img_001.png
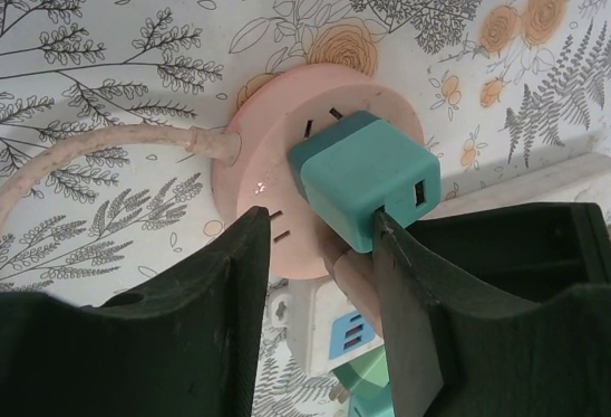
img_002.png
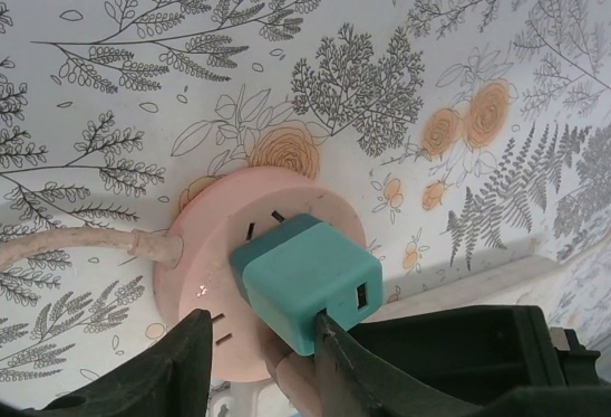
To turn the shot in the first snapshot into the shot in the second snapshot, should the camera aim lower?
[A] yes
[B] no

B

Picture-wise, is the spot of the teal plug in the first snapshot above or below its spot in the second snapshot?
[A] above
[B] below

A

